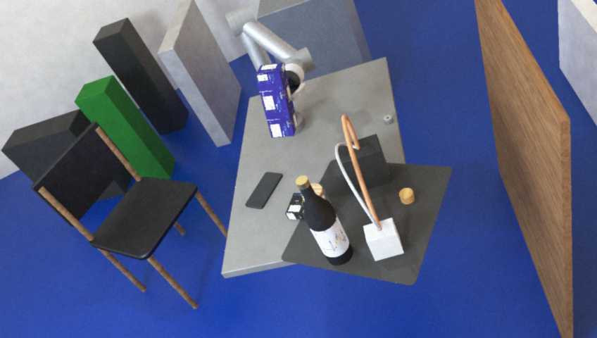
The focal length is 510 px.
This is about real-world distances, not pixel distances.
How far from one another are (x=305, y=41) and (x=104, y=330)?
6.009 feet

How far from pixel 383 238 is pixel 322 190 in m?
0.249

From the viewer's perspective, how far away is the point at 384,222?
129.6cm

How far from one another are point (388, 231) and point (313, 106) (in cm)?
77.6

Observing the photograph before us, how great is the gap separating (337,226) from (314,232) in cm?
6.1

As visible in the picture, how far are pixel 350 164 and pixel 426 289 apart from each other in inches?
36.60

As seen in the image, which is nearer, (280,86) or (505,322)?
(280,86)

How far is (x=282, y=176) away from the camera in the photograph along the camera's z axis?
1.701 m

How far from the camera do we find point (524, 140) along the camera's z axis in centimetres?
153.2

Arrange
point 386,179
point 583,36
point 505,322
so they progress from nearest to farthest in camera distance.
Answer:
point 386,179
point 505,322
point 583,36

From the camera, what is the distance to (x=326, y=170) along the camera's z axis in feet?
5.394

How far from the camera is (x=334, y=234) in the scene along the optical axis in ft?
4.213

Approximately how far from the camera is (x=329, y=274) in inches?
92.28

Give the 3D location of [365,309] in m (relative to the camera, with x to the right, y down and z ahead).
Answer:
(0.285, 0.595, 2.153)

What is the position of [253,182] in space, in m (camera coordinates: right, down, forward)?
(-0.153, 0.047, 1.736)

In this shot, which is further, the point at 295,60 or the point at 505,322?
the point at 505,322

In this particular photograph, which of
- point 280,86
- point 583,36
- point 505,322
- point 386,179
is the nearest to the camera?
point 280,86

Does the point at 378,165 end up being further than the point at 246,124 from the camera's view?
No

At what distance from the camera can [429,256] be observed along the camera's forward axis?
2.222m

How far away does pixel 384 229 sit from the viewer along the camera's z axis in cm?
128.1

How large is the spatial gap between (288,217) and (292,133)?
266 millimetres

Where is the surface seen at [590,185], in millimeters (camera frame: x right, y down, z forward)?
(1252, 71, 2180)

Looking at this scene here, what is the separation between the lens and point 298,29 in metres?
2.663
